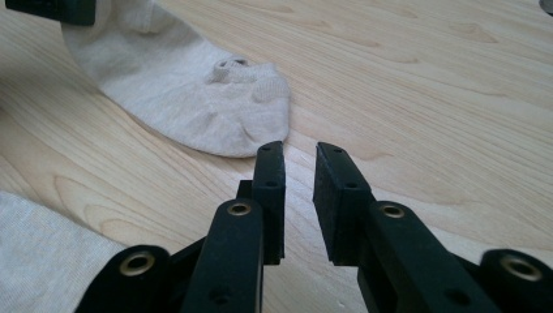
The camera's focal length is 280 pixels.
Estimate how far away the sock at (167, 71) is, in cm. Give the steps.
Physical span ≈ 14.2 cm
Edge pixels: (84, 27), (286, 136)
Span in pixels = √((286 - 84)² + (136 - 27)²) = 230 px
Depth = focal length × physical span / span in pixels = 280 × 14.2 / 230 = 17.3 cm
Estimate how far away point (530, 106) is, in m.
0.197
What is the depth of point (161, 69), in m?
0.203
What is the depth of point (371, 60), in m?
0.221
